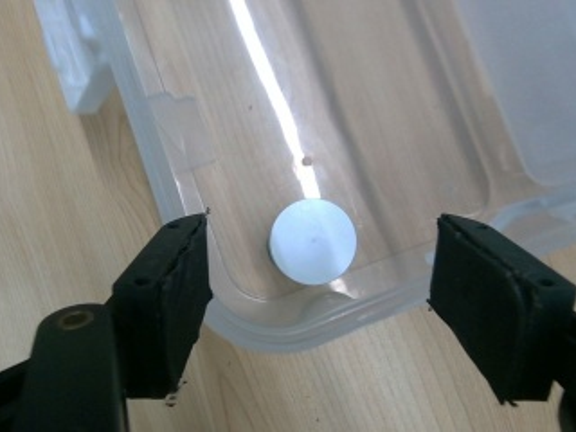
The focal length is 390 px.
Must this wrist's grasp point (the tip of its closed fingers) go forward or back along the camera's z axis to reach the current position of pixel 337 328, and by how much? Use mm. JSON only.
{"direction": "forward", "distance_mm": 26}

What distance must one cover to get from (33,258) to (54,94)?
0.099 meters

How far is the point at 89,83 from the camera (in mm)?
164

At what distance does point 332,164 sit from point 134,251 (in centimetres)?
12.9

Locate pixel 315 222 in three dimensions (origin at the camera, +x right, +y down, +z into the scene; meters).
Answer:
(0.013, 0.003, 0.181)

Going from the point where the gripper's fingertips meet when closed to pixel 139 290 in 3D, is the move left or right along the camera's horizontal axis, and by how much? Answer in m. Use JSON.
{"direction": "left", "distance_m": 0.034}

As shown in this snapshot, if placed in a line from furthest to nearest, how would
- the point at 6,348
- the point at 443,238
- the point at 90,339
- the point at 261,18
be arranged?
1. the point at 261,18
2. the point at 6,348
3. the point at 443,238
4. the point at 90,339

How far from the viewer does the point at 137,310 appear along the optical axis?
0.225 feet

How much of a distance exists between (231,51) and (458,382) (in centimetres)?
24.6

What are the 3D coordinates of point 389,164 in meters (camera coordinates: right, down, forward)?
(0.064, -0.032, 0.246)

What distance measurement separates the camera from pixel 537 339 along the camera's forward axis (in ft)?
0.224

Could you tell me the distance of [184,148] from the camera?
23.6 centimetres

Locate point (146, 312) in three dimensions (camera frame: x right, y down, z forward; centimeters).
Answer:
(-2.5, 1.7, 6.9)

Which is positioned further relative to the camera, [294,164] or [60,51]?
[294,164]

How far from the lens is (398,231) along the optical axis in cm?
24.2

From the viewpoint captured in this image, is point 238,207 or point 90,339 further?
point 238,207

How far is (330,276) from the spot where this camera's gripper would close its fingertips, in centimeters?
7.0

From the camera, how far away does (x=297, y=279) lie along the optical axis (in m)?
0.178

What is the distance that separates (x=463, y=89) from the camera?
25.6 centimetres

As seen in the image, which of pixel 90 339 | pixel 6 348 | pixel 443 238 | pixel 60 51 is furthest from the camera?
pixel 6 348

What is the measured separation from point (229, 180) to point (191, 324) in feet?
0.516

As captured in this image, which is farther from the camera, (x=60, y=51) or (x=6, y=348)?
(x=6, y=348)

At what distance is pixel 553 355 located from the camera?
6.9 centimetres

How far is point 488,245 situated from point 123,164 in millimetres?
209

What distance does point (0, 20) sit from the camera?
0.778 ft

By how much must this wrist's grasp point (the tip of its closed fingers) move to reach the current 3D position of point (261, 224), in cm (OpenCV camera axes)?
(-2.4, -0.2, 12.3)
